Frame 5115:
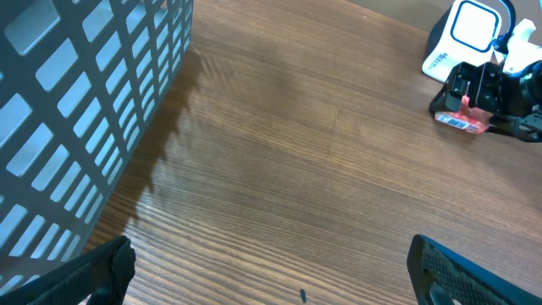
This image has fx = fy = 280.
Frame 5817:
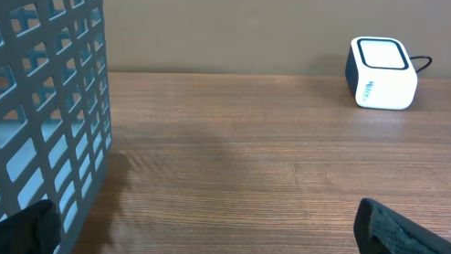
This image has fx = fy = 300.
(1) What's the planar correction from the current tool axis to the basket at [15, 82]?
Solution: Left by 10.1 cm, up by 1.7 cm.
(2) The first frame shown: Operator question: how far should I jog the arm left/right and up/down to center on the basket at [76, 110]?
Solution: Left by 10.9 cm, up by 2.6 cm.
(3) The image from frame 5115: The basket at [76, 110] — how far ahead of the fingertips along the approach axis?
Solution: About 7.7 cm.
